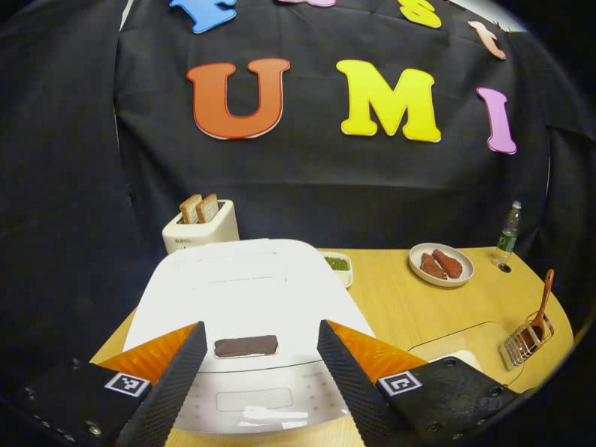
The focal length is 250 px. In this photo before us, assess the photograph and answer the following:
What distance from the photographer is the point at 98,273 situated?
54.3 cm

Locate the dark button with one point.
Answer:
[245, 345]

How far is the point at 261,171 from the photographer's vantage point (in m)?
0.665

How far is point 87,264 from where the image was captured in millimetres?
505

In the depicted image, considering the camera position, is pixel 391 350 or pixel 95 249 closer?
pixel 391 350

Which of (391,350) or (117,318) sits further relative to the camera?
(117,318)

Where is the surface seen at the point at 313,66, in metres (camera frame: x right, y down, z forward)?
(0.063, -0.517, 0.557)

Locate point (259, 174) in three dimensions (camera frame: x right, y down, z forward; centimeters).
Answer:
(-10.8, -16.0, 66.8)

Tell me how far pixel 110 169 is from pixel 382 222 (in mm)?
873

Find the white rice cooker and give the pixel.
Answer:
(248,291)

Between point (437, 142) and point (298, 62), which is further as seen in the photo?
point (437, 142)

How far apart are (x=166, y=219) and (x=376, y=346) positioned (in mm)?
766

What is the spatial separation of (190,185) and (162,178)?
0.105 meters

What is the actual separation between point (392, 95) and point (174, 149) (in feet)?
2.253

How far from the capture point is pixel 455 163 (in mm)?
645

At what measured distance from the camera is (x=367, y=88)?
58.4cm

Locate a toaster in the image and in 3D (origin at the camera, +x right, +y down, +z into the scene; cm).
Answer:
(201,227), at (-18.6, 0.8, 43.5)

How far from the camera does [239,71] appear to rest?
0.551m

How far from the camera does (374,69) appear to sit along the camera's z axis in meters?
0.559

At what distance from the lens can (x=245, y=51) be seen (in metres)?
0.525

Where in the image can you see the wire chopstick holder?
[522,338]
